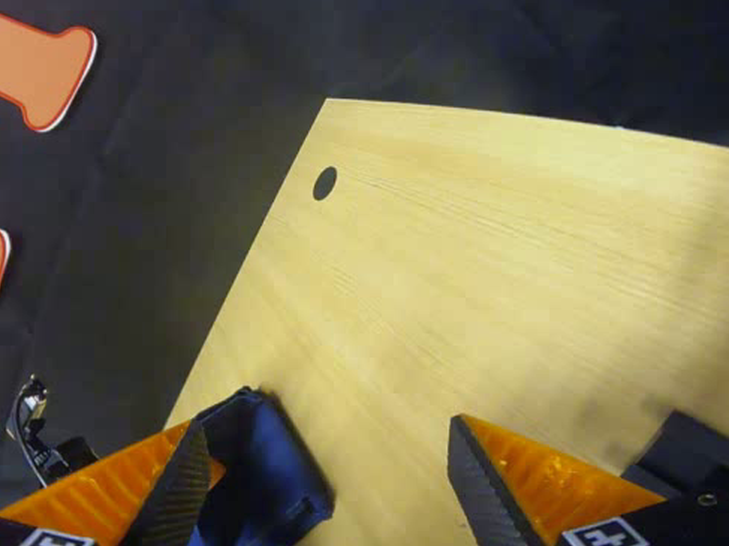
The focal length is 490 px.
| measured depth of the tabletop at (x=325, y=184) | 67.5 cm |
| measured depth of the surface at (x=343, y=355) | 51.7 cm |
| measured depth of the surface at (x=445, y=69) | 66.4 cm |
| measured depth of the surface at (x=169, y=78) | 54.0 cm |
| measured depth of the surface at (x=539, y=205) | 38.9 cm |
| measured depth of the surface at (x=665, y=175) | 30.5 cm |
